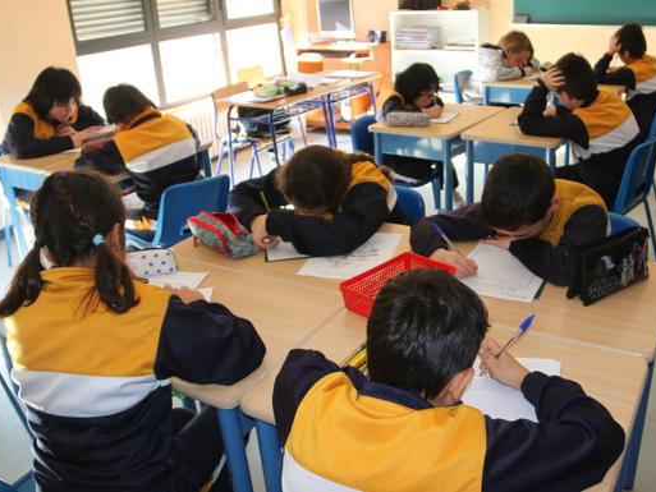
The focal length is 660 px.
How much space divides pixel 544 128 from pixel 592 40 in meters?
2.78

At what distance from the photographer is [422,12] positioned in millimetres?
6350

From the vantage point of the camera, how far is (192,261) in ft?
7.34

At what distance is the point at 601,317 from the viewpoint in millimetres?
1676

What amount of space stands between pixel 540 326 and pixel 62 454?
1153 millimetres

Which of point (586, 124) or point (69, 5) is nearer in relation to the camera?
point (586, 124)

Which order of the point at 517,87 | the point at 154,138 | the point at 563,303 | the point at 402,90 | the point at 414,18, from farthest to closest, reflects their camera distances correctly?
1. the point at 414,18
2. the point at 517,87
3. the point at 402,90
4. the point at 154,138
5. the point at 563,303

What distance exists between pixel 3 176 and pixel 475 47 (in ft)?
14.5

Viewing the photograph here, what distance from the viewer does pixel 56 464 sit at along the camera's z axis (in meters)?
1.47

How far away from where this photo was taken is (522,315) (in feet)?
5.65

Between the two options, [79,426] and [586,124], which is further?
[586,124]

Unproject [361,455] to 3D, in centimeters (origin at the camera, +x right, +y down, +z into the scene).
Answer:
(5, 30, 94)

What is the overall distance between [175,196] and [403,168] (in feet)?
5.34

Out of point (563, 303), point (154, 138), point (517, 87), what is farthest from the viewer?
point (517, 87)

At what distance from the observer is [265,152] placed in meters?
6.28

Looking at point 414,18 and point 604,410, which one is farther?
point 414,18

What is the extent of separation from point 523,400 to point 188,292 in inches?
35.4

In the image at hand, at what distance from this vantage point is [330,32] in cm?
700

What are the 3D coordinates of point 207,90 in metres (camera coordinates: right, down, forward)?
(-1.12, -1.46, 6.25)

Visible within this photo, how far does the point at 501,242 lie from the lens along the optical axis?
2.09 m

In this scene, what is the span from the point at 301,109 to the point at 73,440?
14.0 ft

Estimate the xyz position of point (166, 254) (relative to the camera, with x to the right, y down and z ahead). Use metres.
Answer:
(-0.51, 0.03, 2.14)

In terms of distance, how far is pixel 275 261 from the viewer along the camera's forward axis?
219cm
